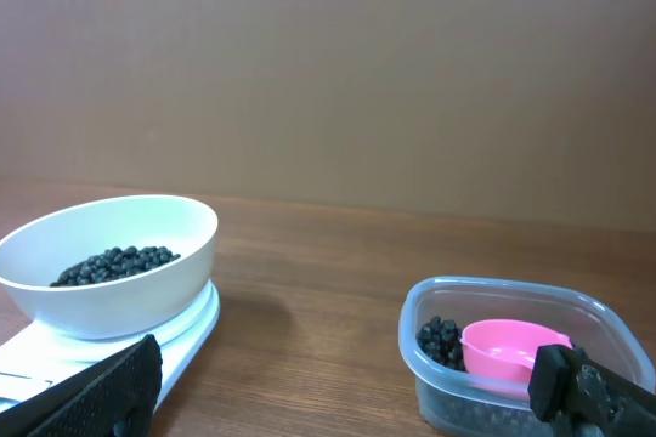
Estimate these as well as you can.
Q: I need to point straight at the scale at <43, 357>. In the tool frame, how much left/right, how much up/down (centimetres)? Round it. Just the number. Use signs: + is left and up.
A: 24, -16
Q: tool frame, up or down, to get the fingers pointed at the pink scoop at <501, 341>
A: down
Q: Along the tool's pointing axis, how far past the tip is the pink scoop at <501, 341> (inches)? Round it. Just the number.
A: 7
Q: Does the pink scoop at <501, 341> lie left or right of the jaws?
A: right
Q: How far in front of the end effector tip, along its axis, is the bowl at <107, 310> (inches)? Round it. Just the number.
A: 6
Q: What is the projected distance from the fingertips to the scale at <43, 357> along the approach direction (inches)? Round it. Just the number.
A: 6
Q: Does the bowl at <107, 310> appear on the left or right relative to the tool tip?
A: left
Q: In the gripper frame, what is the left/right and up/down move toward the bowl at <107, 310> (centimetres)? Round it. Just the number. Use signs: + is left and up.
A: 17, -10
